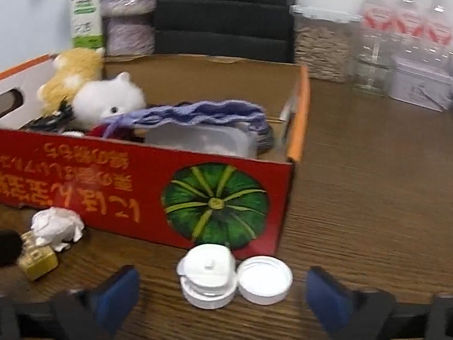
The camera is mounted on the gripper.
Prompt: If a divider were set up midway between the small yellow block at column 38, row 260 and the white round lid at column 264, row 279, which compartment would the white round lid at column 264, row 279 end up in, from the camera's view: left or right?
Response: right

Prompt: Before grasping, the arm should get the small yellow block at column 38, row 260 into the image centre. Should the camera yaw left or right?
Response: left

